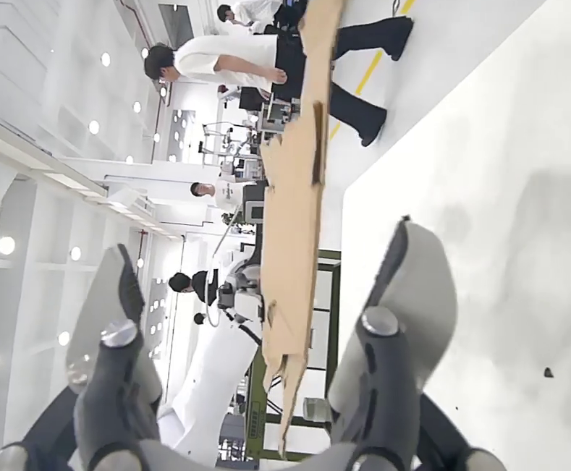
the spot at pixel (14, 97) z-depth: 4.01 meters
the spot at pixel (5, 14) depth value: 3.76 meters
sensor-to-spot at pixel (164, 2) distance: 6.28 meters
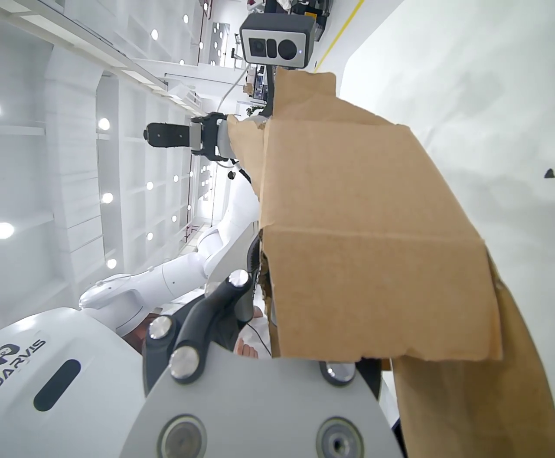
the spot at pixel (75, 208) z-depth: 3.63 meters
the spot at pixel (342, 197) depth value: 0.08 meters
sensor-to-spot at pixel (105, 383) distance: 0.26 meters
